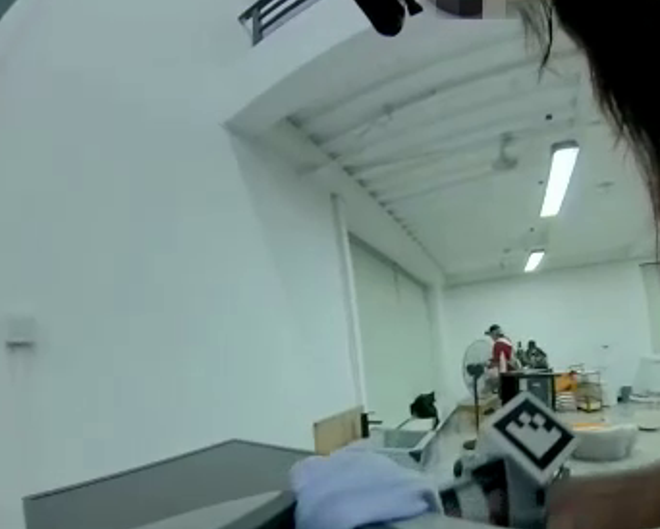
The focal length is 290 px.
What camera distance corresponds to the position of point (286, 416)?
129.6 centimetres

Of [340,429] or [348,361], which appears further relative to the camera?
[348,361]

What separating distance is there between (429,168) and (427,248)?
198.2 cm

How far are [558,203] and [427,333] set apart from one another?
303.7 cm

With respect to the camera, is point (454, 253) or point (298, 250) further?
point (454, 253)

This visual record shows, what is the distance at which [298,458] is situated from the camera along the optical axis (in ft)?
1.802

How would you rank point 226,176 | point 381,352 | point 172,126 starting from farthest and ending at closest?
1. point 381,352
2. point 226,176
3. point 172,126

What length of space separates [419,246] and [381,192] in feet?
5.345

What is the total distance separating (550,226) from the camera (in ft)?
11.524

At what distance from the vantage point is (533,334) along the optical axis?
14.234ft

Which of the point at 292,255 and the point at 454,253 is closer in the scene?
the point at 292,255

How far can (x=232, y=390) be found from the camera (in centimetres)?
107.6

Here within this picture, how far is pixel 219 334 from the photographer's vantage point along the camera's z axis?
1.115 meters

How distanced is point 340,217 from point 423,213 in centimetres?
136.6

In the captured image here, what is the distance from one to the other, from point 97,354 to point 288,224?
126.8 centimetres

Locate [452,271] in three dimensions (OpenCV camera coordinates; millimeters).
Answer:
(2273, 60, 5343)

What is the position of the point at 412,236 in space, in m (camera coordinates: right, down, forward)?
(1.073, -0.387, 3.893)

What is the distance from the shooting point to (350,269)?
7.452 feet

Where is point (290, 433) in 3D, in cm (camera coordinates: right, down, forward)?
(-19.3, 84.2, 127.8)

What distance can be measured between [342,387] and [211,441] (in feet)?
3.519

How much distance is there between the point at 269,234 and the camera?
159.0 cm

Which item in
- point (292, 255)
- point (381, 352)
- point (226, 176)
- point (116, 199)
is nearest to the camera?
point (116, 199)

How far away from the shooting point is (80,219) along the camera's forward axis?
77.4cm
